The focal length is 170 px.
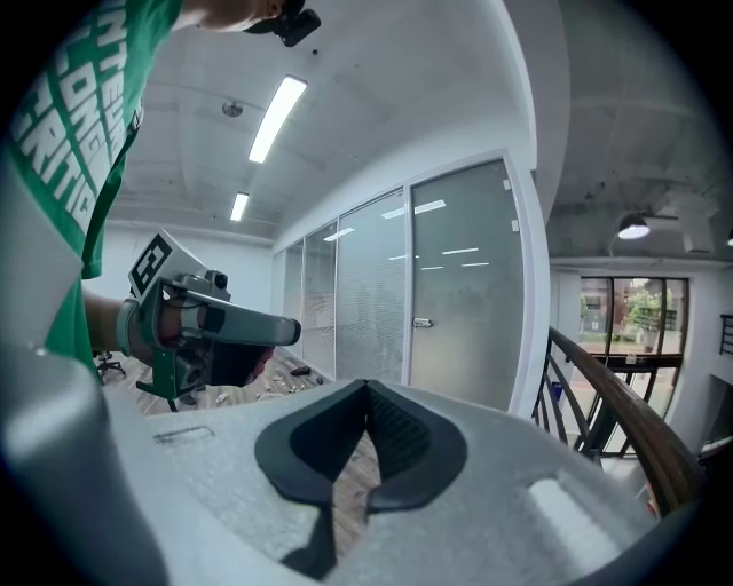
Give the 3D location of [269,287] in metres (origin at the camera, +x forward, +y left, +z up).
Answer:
(4.499, 2.801, 0.151)

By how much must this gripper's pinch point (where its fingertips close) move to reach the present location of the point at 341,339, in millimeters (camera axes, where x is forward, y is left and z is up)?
(2054, 341, -539)

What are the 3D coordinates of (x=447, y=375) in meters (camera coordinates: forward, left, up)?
(1.262, -0.635, -0.674)

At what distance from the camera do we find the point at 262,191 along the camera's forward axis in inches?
126.95

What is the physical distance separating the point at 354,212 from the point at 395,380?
2001mm

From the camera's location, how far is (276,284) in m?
4.09

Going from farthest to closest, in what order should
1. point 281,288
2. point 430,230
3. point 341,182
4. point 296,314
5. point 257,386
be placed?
1. point 281,288
2. point 296,314
3. point 341,182
4. point 257,386
5. point 430,230

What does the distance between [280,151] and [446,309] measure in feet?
11.10

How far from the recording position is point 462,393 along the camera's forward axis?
1.16m

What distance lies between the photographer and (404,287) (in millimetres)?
1544

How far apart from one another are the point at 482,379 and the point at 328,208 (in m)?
2.82

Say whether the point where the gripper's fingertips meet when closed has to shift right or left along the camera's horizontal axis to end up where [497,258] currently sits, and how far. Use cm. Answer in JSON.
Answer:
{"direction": "right", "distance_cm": 90.6}

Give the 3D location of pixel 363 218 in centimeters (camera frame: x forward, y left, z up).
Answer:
(196.2, 6.5, 89.5)

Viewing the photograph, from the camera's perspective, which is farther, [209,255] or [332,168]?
[209,255]

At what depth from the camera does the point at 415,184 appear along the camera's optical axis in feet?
4.87

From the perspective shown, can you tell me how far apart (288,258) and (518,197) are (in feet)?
12.87

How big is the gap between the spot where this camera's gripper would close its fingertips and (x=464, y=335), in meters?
1.34

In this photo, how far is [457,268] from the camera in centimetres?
125.3

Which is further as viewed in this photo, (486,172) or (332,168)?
(332,168)

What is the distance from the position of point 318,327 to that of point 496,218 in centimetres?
252.6

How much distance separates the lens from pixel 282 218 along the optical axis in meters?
4.12

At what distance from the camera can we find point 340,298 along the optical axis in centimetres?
220.0

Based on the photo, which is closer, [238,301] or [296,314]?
[296,314]

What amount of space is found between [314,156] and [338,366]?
132.99 inches

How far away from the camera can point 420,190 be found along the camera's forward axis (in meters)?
1.47

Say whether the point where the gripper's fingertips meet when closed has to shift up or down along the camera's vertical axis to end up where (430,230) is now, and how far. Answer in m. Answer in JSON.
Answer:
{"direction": "up", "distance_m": 0.599}

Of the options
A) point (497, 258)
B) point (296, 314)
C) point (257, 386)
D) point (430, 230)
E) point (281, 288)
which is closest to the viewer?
point (497, 258)
